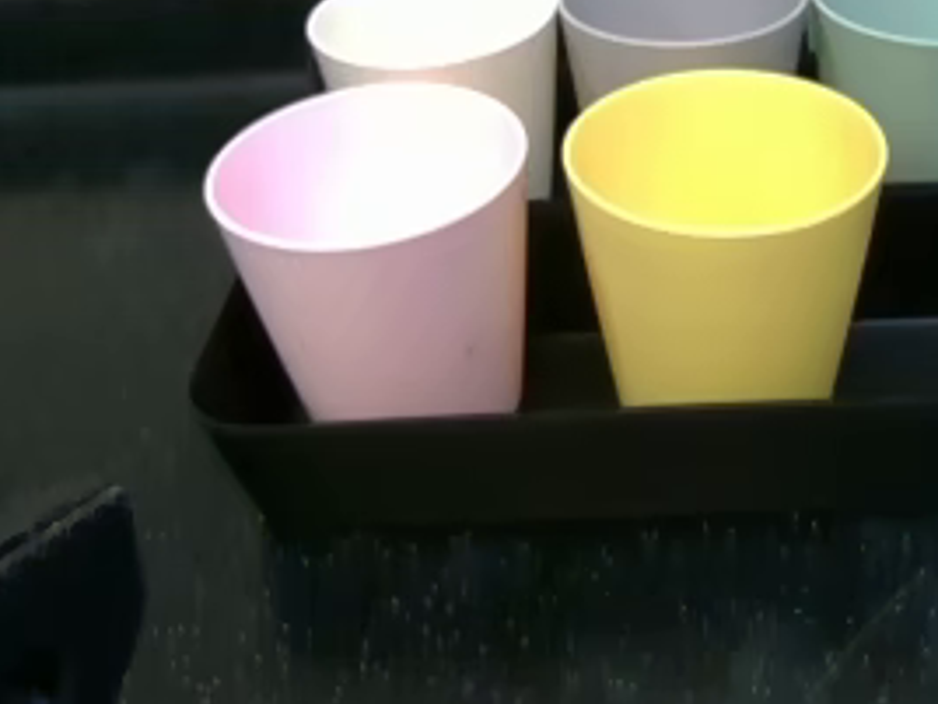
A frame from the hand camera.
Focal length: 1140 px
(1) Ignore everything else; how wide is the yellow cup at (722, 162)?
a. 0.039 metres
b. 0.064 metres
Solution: b
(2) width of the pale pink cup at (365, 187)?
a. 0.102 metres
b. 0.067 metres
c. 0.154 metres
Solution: b
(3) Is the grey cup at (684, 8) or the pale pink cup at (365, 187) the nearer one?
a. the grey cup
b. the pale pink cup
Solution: b
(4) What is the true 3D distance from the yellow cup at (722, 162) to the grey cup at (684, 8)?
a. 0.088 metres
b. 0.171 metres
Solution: a
